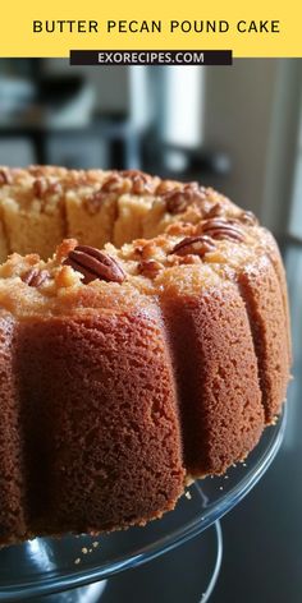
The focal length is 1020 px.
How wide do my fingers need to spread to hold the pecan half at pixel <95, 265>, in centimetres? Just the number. 1.6
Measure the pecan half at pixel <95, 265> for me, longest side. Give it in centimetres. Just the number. 2.7
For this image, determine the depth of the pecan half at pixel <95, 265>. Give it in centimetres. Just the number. 45.3
